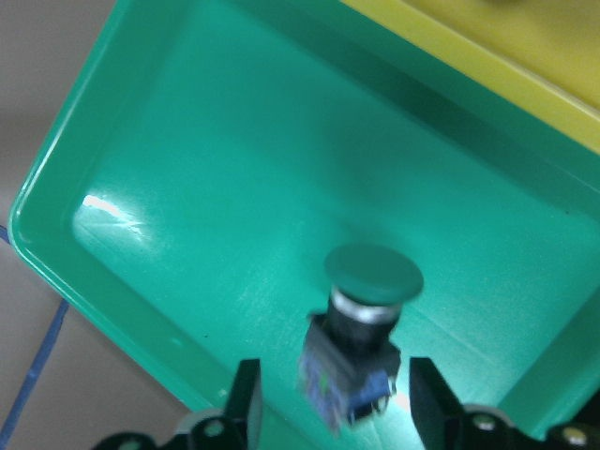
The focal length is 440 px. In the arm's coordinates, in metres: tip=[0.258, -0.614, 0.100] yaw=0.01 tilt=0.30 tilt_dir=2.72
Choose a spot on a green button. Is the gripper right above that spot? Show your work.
Green button: pixel (398, 278)
Where the gripper would land: (353, 348)
Gap right in the picture ≈ 0.019 m
Gap up in the picture ≈ 0.030 m
Picture right, in the arm's axes = (cos(yaw), sin(yaw)) = (cos(0.01), sin(0.01)) = (1.000, 0.010)
Picture up, in the arm's axes = (-sin(yaw), cos(yaw)) = (-0.010, 1.000)
Move = gap right × picture right + gap up × picture up = 0.019 × (1.000, 0.010) + 0.030 × (-0.010, 1.000) = (0.019, 0.030) m
New position = tip + move = (0.258, -0.614) + (0.019, 0.030) = (0.277, -0.584) m
Length of the move = √(0.019² + 0.030²) = 0.036 m
Lined up (within 0.02 m)? 0.036 ≥ 0.02, so no
